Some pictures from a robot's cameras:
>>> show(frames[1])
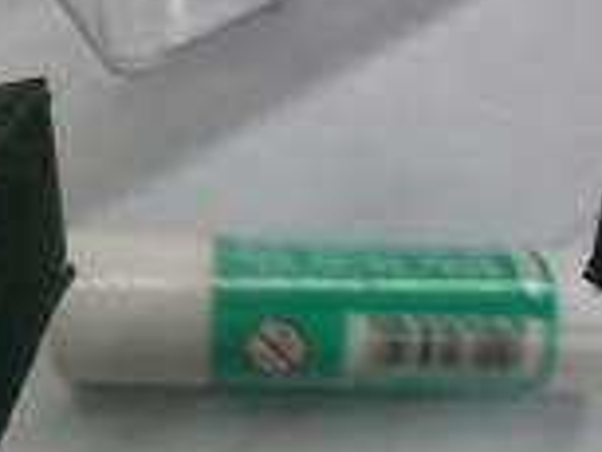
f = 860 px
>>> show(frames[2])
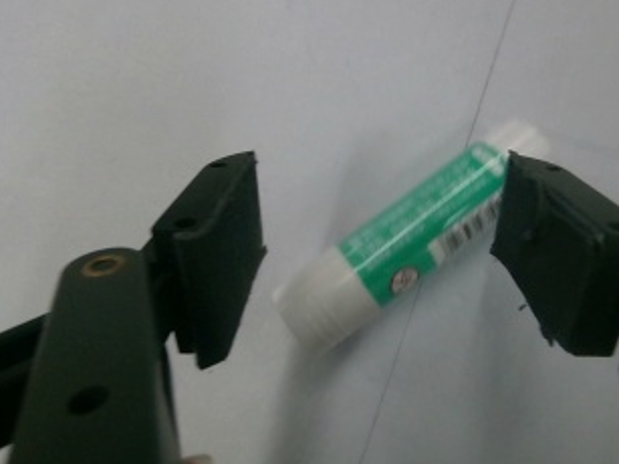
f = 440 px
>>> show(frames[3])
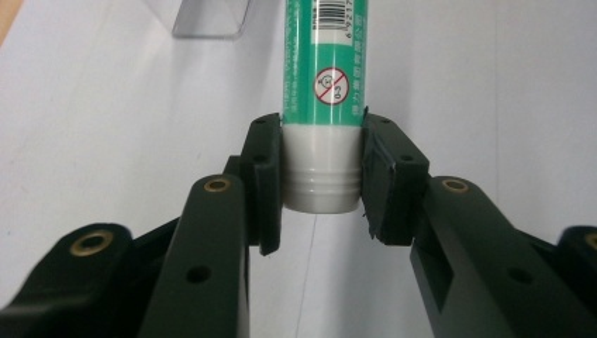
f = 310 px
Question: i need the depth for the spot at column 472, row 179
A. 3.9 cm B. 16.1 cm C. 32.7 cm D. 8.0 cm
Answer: B

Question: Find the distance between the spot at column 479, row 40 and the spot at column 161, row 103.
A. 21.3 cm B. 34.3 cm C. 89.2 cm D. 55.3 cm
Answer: A

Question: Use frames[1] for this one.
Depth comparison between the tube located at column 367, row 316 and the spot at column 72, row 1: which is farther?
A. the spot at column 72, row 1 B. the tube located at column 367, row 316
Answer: A

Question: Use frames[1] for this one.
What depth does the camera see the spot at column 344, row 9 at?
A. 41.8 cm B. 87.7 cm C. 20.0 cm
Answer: C

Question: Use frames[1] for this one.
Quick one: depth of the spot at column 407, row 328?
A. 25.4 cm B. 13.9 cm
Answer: B

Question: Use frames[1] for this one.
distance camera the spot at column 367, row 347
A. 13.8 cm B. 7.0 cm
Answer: A

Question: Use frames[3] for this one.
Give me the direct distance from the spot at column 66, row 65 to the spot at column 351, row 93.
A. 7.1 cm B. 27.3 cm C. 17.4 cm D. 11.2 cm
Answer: B

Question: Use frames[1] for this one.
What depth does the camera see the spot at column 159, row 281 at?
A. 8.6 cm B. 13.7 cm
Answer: B

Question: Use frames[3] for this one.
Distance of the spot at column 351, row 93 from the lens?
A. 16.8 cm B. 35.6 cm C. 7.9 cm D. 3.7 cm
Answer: C

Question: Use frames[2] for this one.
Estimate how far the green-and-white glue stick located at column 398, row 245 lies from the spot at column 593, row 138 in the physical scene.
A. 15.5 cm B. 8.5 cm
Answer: B

